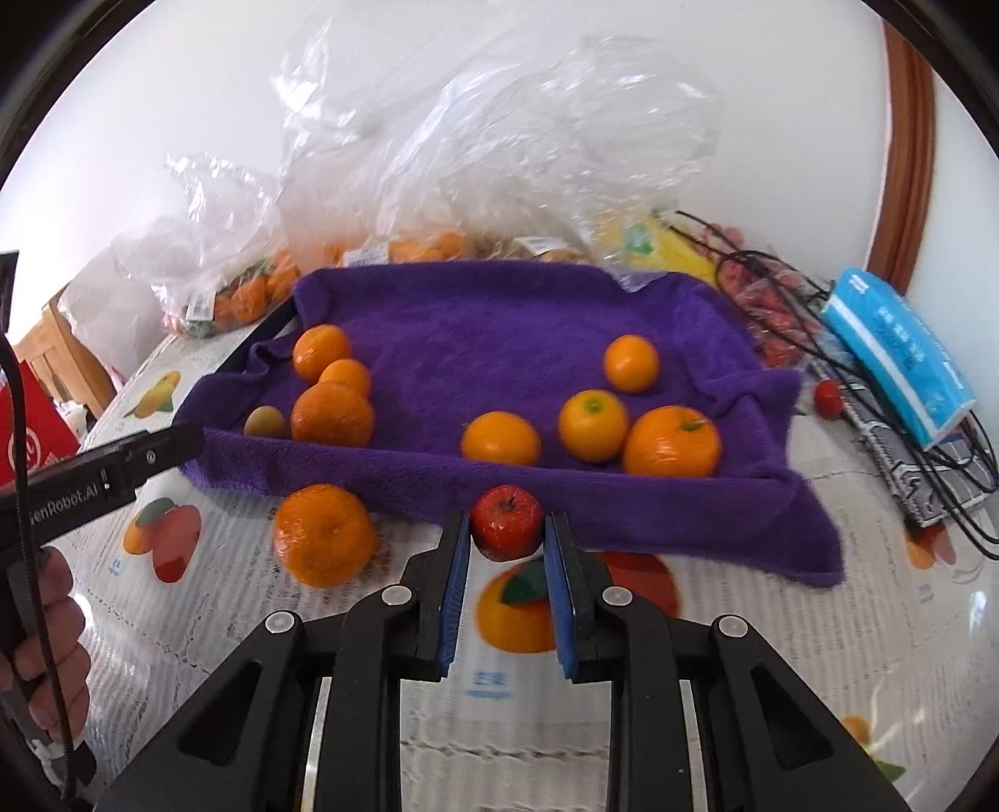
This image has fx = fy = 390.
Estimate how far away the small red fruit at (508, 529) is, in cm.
11.8
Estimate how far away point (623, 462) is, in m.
0.17
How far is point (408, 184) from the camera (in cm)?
25.5
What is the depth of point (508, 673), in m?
0.12
